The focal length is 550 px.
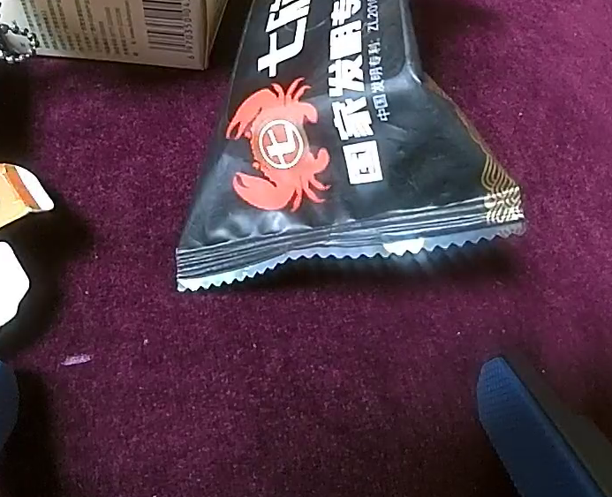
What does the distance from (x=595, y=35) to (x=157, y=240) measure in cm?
18.0

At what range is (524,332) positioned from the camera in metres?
0.124

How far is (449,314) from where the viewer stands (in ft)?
0.412

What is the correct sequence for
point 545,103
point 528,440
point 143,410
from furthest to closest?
point 545,103
point 143,410
point 528,440

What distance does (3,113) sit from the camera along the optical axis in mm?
144

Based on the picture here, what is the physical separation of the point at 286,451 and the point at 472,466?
0.133 feet

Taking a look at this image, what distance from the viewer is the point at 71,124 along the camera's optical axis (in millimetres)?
144

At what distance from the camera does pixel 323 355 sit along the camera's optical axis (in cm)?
11.9

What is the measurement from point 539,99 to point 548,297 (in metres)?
0.069

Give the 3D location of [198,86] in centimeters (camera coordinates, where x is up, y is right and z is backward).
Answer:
(4.7, -3.1, -15.3)

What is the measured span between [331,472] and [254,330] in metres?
0.036

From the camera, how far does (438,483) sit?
0.107 m

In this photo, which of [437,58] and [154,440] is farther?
[437,58]

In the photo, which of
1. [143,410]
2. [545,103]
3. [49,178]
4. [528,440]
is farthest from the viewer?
[545,103]

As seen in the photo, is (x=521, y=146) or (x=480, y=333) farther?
(x=521, y=146)

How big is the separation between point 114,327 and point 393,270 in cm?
6.6

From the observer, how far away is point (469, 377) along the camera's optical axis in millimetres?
118

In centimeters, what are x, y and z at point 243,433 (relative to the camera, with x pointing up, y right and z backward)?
(-3.9, -1.2, -10.9)

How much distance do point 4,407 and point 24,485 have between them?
19mm

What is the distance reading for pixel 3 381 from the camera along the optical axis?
0.096 meters

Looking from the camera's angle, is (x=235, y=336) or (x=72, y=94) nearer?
(x=235, y=336)

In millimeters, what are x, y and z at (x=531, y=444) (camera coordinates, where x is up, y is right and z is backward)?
(-36, 41, -89)

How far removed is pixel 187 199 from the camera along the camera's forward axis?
0.135 metres
